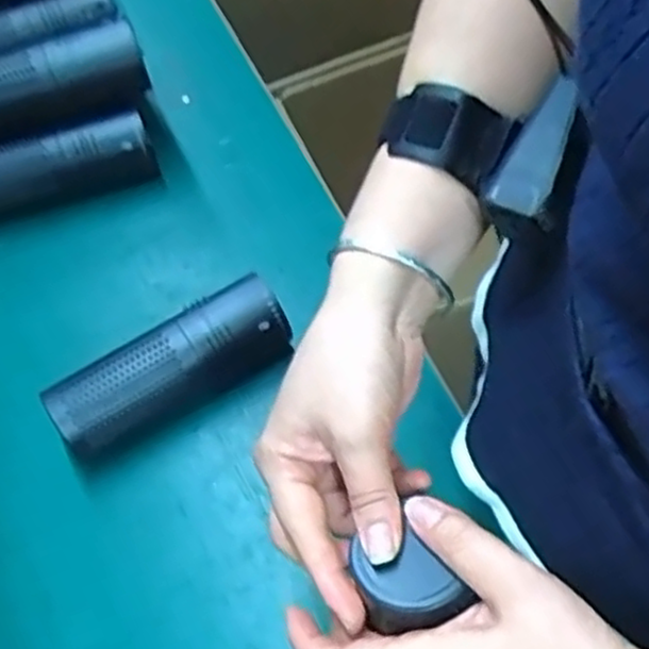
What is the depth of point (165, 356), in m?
0.510
